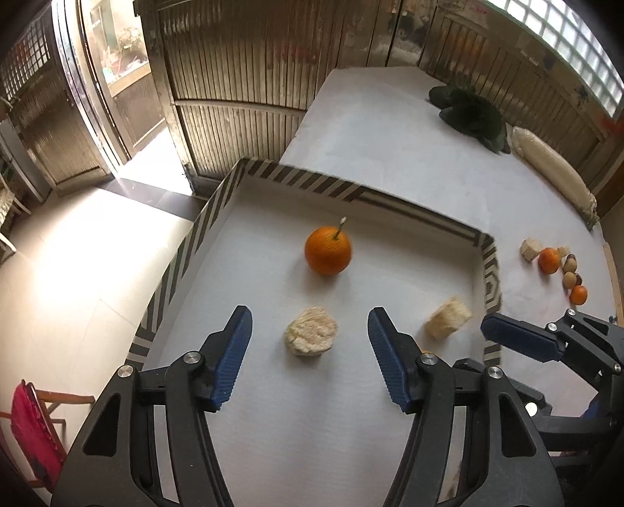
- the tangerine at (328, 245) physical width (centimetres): 3.0
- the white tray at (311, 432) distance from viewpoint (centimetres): 11.9
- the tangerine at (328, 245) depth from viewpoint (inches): 5.8
